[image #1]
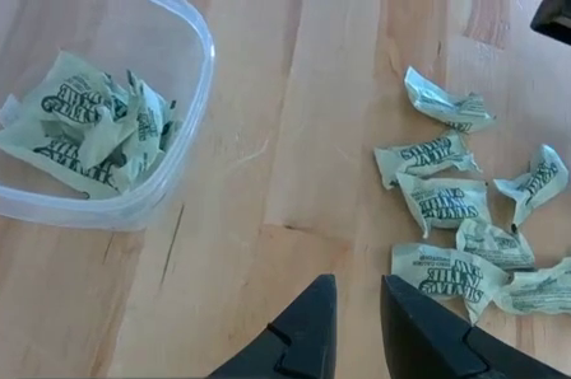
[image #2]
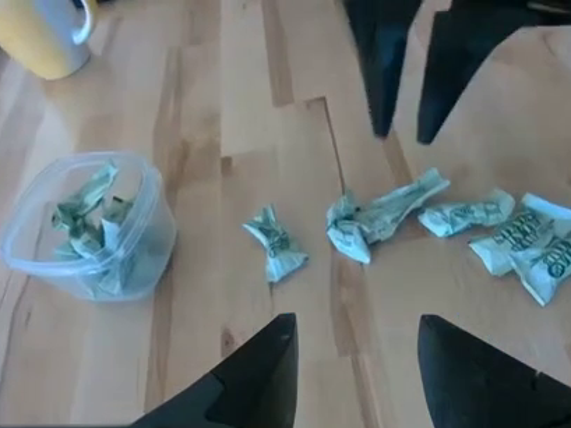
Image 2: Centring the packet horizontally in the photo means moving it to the left.
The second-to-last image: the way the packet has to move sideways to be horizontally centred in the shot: left.
